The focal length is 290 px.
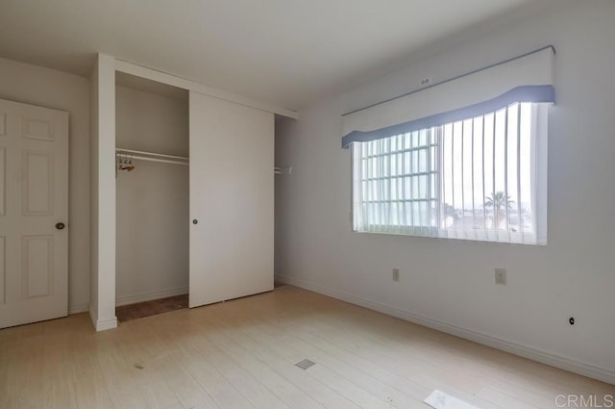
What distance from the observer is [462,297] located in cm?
257

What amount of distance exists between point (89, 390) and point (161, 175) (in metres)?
2.56

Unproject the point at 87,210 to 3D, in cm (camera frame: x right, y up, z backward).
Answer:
(-249, -7, -330)

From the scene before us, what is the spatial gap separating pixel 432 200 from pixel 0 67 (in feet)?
14.5

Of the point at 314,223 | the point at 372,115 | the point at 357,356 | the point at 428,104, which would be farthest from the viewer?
the point at 314,223

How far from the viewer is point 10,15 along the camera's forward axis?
7.30 ft

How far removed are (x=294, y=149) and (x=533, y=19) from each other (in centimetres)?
300

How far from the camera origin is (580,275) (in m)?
2.01

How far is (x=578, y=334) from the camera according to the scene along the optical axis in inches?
79.0

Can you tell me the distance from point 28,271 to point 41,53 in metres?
2.13

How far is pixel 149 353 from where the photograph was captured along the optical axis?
2.28 metres

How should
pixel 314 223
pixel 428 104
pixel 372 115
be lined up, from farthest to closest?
1. pixel 314 223
2. pixel 372 115
3. pixel 428 104

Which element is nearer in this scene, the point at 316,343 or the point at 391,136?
the point at 316,343

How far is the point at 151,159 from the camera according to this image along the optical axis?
10.9 feet

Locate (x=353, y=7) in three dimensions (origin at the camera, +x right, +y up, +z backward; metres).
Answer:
(0.34, 1.45, -2.13)

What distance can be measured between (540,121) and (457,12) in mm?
1025

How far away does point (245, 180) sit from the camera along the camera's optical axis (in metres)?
3.89

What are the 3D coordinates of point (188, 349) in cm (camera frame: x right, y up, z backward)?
(-96, -117, -235)

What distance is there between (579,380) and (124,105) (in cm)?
491

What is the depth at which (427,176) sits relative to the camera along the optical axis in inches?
110

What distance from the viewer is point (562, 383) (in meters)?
1.89

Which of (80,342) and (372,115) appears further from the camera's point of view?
(372,115)
